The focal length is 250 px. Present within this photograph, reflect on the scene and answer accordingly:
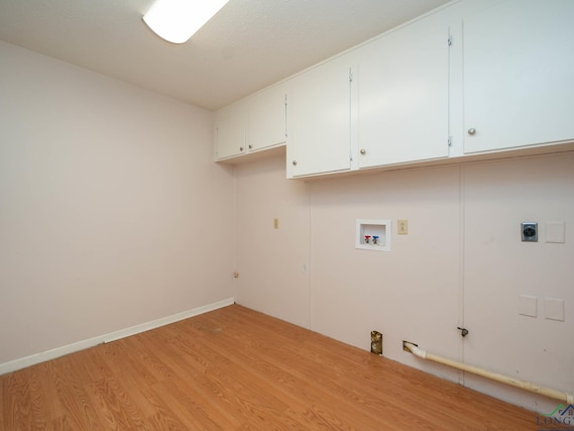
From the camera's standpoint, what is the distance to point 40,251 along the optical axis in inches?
77.4

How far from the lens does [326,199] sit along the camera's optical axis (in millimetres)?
2440

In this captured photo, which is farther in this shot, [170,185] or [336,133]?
[170,185]

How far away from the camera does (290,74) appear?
7.62 ft

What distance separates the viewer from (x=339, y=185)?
92.7 inches

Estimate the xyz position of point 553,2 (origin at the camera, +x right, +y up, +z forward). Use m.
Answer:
(1.32, 1.06, 1.27)

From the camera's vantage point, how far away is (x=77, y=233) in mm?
2136

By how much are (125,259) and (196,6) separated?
86.2 inches

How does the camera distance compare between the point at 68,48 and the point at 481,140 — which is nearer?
the point at 481,140

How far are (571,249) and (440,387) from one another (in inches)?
45.2

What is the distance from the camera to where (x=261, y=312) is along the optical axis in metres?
2.99

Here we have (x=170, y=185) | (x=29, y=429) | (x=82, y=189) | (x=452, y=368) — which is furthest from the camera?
(x=170, y=185)

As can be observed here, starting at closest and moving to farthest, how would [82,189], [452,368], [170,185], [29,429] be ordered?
[29,429]
[452,368]
[82,189]
[170,185]

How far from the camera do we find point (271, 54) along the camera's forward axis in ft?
6.61

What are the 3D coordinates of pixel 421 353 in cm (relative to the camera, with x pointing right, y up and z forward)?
(96, -100, 181)

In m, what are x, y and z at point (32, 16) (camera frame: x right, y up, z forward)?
(-1.66, 1.30, 1.59)

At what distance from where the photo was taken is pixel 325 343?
2.28 m

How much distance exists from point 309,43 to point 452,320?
2.27m

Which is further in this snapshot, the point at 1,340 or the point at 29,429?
the point at 1,340

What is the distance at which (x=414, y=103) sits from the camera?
1.67 meters

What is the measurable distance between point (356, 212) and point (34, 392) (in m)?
2.68

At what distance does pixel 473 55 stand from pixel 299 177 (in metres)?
1.41

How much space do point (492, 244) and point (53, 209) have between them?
10.8ft
